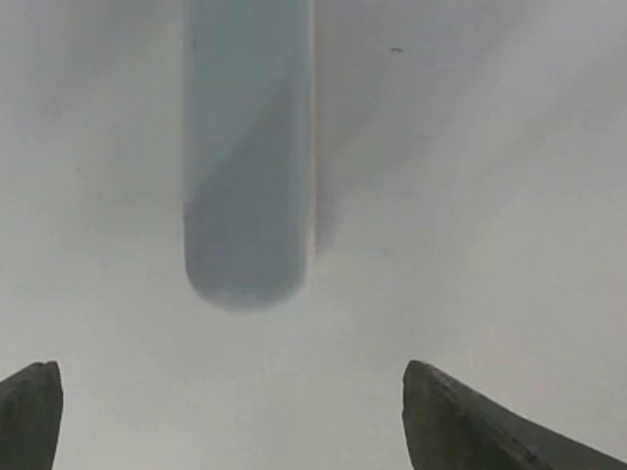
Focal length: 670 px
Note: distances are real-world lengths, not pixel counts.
Determine the distance from the point at <173, 132> to the point at <363, 368>. 0.090 m.
Less than 0.1 m between the lens and the point at <173, 132>? No.
what depth is the point at <462, 299> at 0.197 m.
Work out how far the point at <118, 2> is from the camera's viewpoint. 0.192 m.
What distance separates the point at <111, 376> from the point at <163, 209>? 0.058 m.
So how far away from us is the point at <477, 5> in this picture? 0.187 m.
Estimate the true distance between the point at <118, 2> and the point at <462, 299>. 0.131 m.
From where this photo was taken, how far away is the point at <363, 368>? 0.201 m.
